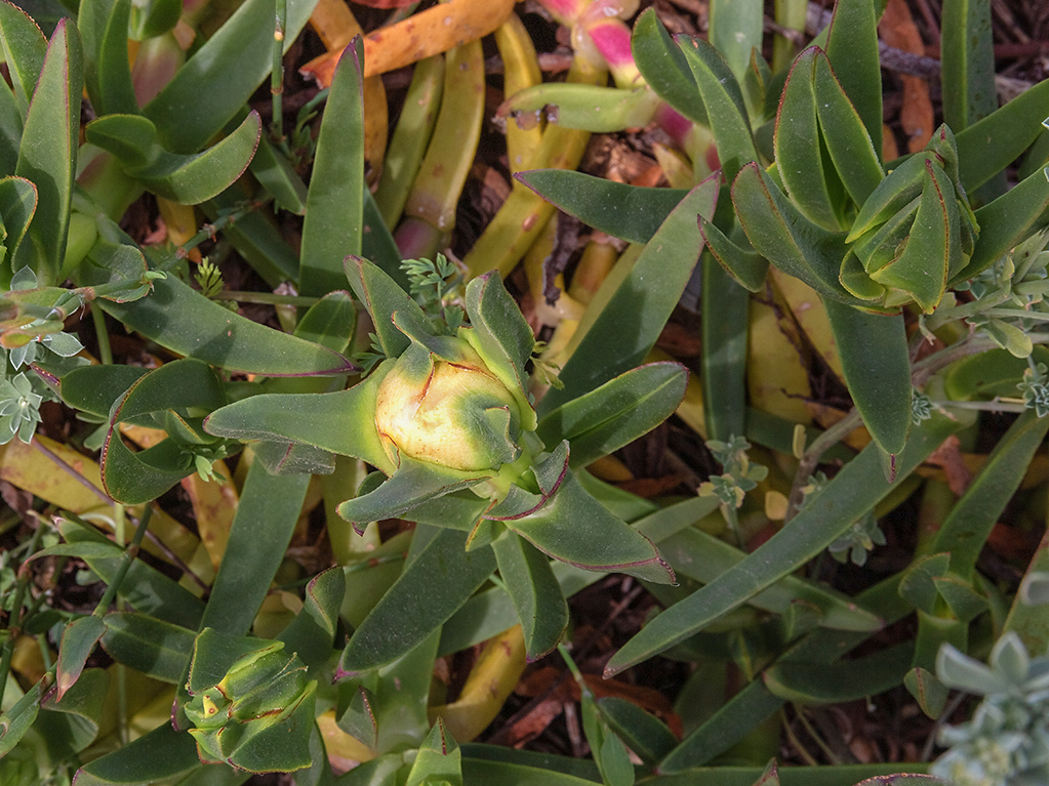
The length of the rosette of leaves near (470,430) is what?
A: 0.01 m B: 0.02 m C: 0.05 m D: 0.10 m
-> D
Is it the green stem near (124,565) or the rosette of leaves near (470,430) that's closer to the camera?
A: the rosette of leaves B: the green stem
-> A
Figure out the length of the green leaf near (785,546).
A: 0.05 m B: 0.03 m C: 0.10 m
-> C
